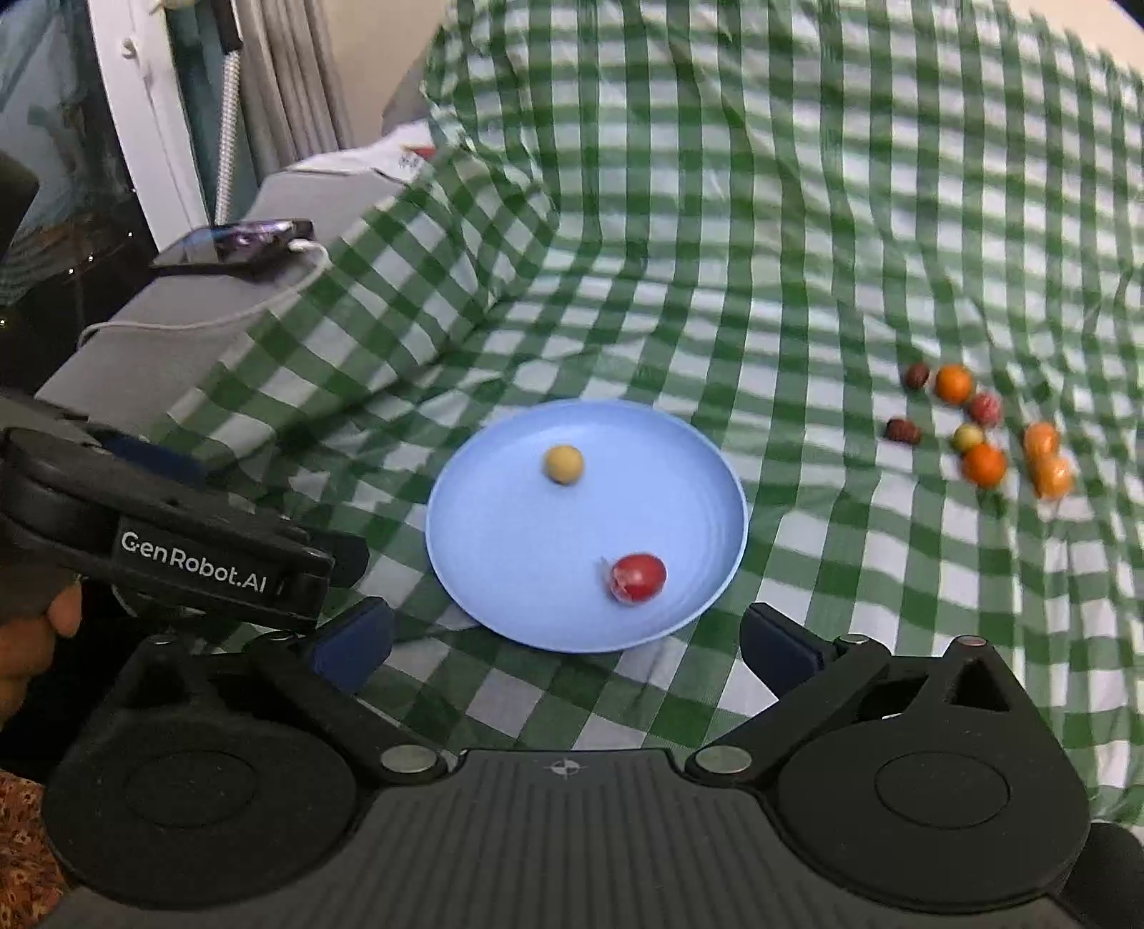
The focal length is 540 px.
1. To tow the red fruit located at (637,579) farther from the phone, which way should the robot drag it, right or left?
Right.
2. Scanning sideways across the image, starting from which edge, left or right, would the phone turn up sooner?
Left.
